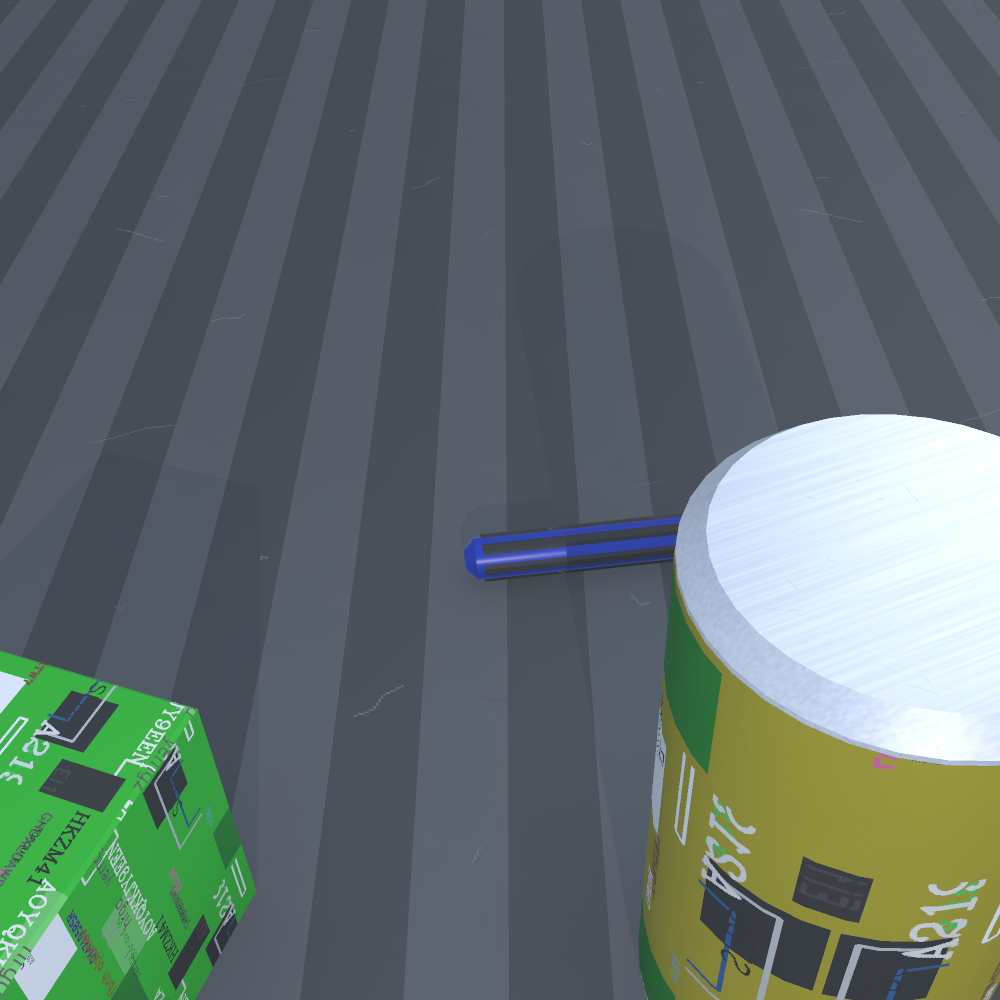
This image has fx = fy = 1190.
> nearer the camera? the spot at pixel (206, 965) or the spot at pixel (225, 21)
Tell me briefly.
Going with the spot at pixel (206, 965).
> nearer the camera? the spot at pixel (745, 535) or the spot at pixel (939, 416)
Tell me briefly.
Going with the spot at pixel (745, 535).
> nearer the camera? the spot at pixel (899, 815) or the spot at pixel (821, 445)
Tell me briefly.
Going with the spot at pixel (899, 815).
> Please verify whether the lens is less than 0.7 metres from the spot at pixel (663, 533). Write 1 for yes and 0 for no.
1
